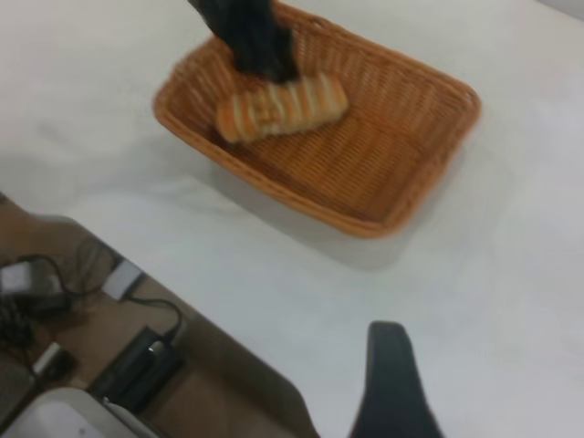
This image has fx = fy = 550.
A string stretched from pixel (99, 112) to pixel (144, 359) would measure 83.8 cm.
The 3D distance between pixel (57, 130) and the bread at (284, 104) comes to 28.8 cm.
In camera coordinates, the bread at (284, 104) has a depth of 59.4 cm.
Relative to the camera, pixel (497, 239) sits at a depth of 57.6 cm.
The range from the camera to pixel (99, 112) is 68.4 cm.
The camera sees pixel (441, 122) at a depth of 57.7 cm.
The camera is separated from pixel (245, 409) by 135.2 cm.
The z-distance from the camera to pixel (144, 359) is 136.8 cm.
